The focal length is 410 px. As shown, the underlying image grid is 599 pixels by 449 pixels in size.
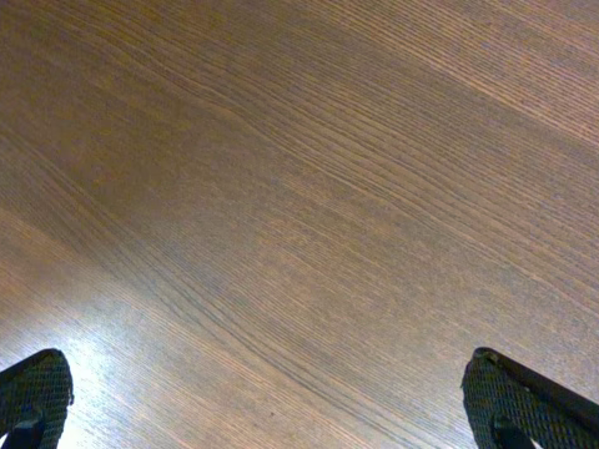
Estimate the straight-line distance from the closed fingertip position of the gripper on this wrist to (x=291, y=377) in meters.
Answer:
0.262

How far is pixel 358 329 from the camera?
1.085ft

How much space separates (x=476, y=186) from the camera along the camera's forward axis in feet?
1.031

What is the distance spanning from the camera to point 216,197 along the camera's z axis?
34.2 cm

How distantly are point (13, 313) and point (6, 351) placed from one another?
39 mm

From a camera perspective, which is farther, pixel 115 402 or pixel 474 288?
pixel 115 402

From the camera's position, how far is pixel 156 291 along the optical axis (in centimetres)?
35.3

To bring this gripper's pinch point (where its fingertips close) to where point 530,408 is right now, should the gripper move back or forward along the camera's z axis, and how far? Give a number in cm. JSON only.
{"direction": "back", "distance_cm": 2.0}

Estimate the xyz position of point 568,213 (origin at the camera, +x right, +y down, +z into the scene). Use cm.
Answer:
(19.5, -0.8, 30.7)

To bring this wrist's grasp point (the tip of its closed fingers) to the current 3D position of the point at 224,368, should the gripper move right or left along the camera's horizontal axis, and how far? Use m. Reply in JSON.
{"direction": "left", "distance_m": 0.058}

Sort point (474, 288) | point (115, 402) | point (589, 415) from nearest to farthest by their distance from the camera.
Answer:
point (589, 415) < point (474, 288) < point (115, 402)

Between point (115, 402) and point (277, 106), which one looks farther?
point (115, 402)

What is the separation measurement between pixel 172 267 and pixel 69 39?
230mm

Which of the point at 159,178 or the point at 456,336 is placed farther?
the point at 159,178

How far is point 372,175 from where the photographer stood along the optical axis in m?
0.324

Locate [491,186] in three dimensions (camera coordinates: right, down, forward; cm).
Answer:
(14.3, -2.9, 31.3)

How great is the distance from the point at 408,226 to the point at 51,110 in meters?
0.335

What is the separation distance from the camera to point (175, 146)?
34.5 centimetres

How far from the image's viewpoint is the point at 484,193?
0.314 metres

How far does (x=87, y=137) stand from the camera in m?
0.356

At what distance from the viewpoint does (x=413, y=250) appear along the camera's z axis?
0.322 metres

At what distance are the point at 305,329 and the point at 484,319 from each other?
13.9 centimetres

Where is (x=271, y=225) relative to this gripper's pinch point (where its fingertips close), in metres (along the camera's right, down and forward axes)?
(-0.016, -0.034, 0.242)

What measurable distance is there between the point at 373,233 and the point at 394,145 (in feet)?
0.233

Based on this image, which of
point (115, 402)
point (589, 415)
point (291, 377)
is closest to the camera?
point (589, 415)

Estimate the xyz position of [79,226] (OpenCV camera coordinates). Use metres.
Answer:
(-0.204, 0.002, 0.361)

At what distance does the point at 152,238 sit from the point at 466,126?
0.893 ft
